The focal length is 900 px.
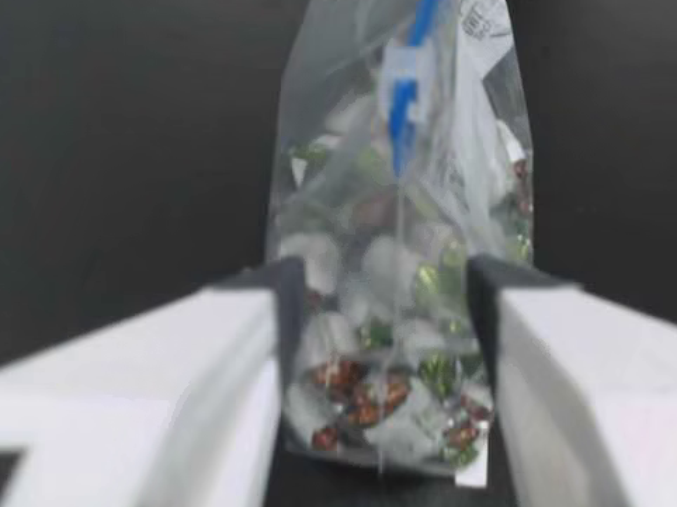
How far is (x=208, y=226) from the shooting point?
311 mm

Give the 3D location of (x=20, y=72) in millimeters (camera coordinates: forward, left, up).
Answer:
(359, 125, 72)

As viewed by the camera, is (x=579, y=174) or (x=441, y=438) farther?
(x=579, y=174)

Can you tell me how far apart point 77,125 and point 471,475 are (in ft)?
0.642

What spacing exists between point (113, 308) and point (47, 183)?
0.204ft

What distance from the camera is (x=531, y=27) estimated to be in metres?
0.377

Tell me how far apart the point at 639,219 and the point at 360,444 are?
14.3 centimetres

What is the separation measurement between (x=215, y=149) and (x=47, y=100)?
0.071 metres

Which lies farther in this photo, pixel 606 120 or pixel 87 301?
pixel 606 120

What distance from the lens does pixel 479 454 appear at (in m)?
0.239

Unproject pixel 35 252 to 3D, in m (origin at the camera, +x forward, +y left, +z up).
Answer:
(0.305, 0.100, 0.001)

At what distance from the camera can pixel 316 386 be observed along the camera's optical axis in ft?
0.750

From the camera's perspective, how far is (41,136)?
1.107 feet

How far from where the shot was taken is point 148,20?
1.244ft

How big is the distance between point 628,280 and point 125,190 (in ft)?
0.580

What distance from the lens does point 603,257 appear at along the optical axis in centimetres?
30.2

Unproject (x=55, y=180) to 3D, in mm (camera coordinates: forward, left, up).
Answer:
(324, 100, 26)

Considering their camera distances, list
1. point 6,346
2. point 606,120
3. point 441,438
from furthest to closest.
point 606,120, point 6,346, point 441,438

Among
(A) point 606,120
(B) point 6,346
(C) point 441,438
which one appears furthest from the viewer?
(A) point 606,120

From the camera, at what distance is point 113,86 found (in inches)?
13.95

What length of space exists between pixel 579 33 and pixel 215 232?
0.182m

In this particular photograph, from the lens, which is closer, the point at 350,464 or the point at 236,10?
the point at 350,464

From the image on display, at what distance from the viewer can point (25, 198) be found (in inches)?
12.56
